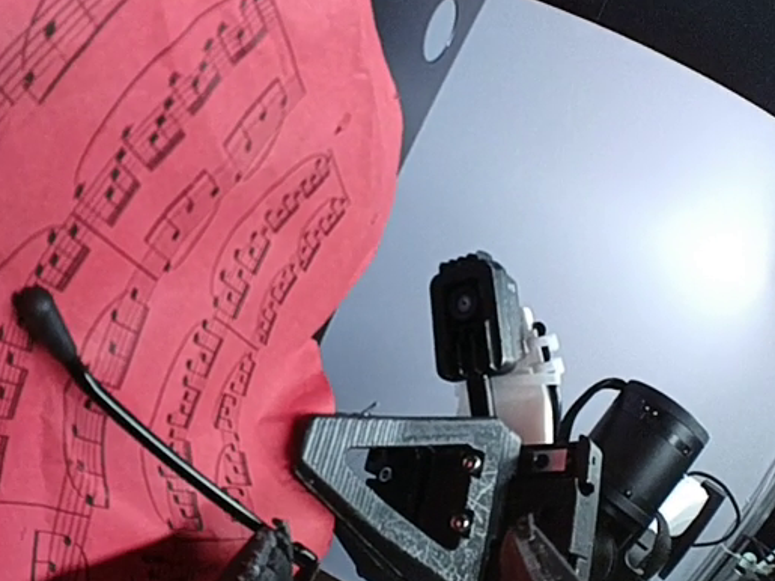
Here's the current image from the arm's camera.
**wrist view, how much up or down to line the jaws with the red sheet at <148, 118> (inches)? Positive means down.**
-3.2

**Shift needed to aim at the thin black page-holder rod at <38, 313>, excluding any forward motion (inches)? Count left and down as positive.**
[2.0, -2.3]

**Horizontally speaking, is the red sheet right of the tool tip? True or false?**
false

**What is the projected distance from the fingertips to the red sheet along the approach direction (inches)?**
0.2

